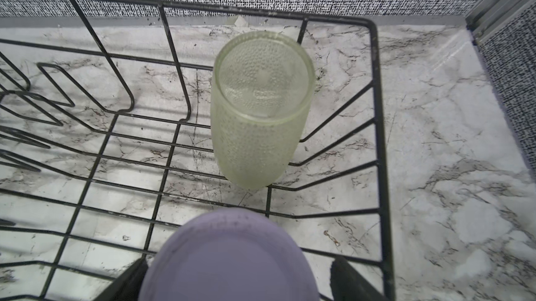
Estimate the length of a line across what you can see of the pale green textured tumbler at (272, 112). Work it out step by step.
Actual size ≈ 5.5 cm
Opposite edges: (211, 103), (306, 117)
Size in the image = √((306 − 211)² + (117 − 103)²) = 96 px
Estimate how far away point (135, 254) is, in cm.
21.3
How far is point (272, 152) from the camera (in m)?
0.133
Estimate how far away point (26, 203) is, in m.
0.231
